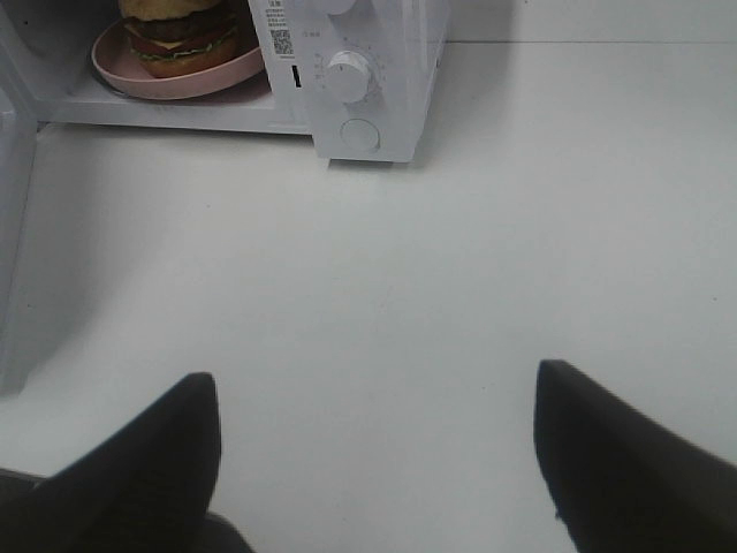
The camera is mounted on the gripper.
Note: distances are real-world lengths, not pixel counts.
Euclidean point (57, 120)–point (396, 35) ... 15 in
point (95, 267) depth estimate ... 19 in
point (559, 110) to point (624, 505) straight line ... 21 in
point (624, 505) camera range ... 3 in
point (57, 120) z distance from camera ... 24 in
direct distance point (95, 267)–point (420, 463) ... 13 in
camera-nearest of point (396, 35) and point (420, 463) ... Point (420, 463)
